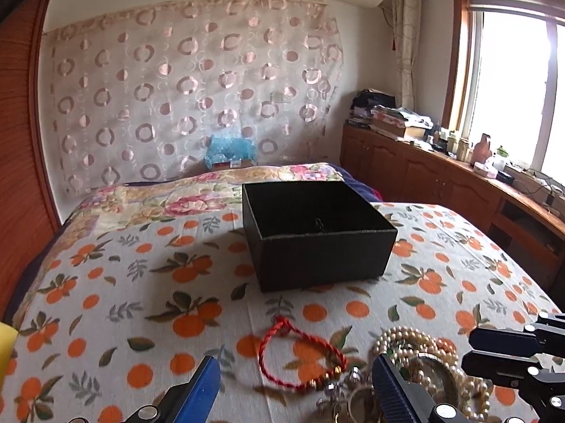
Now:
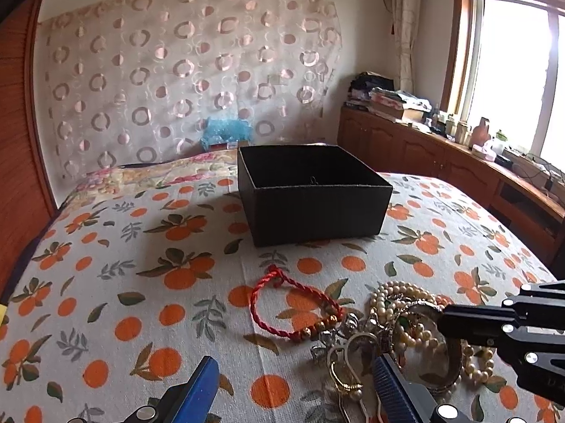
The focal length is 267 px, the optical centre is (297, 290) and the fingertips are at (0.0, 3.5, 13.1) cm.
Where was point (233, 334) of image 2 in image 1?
[242, 385]
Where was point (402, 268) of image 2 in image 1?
[405, 312]
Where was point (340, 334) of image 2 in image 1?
[344, 387]
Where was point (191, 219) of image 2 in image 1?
[197, 259]
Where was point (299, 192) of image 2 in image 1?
[305, 241]
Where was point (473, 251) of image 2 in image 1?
[475, 286]
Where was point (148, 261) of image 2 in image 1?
[156, 305]
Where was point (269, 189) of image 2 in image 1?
[276, 239]
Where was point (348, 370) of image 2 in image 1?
[351, 421]
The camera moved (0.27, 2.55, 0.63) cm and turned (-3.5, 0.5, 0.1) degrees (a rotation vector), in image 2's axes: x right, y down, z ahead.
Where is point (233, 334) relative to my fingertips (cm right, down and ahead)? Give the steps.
Match in image 1: (242, 385)
Lens distortion: too large to triangulate
Depth by eye ~ 16.5 cm
Right of the camera = (x - centre x) * depth / focal length = (233 - 297) * 16.5 / 267 = -4.0 cm
Down from the camera = (y - centre y) * depth / focal length = (334 - 290) * 16.5 / 267 = 2.7 cm
From the fingertips = (right, down, depth) - fingertips = (-4.0, 2.7, 16.5) - (0.0, 3.5, 13.1) = (-4.0, -0.8, 3.4) cm
Between the fingers? no
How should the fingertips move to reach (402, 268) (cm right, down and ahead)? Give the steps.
Match in image 1: (405, 312)
Lens distortion: too large to triangulate
Depth by eye ~ 22.7 cm
Right of the camera ~ 9.5 cm
Down from the camera ~ -2.0 cm
From the fingertips = (right, down, depth) - fingertips = (9.5, -2.0, 22.7) - (0.0, 3.5, 13.1) = (9.5, -5.5, 9.6) cm
Between the fingers? no
